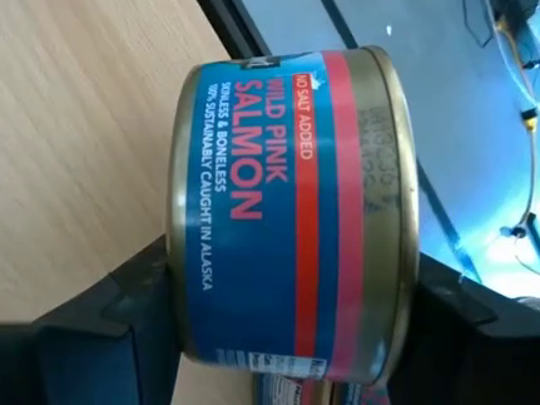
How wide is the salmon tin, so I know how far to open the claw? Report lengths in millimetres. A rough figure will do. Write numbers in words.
forty-four millimetres
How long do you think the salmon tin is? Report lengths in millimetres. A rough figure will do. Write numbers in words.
sixty-eight millimetres
